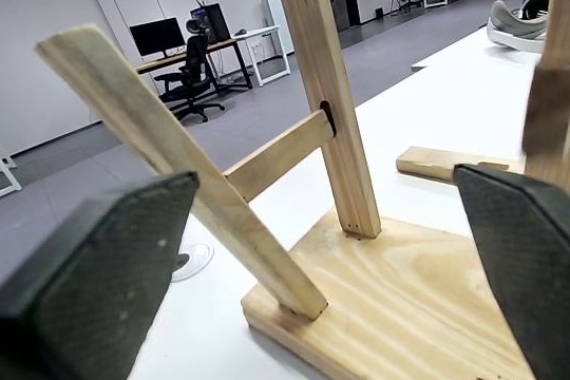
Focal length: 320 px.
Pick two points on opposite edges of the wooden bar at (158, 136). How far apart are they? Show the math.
True size ≈ 20.8 cm
Edges: (61, 33), (322, 310)
Size in the image = √((322 - 61)² + (310 - 33)²) = 381 px
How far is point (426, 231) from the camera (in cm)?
26.7
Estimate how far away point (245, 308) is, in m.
0.244
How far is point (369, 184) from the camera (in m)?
0.259
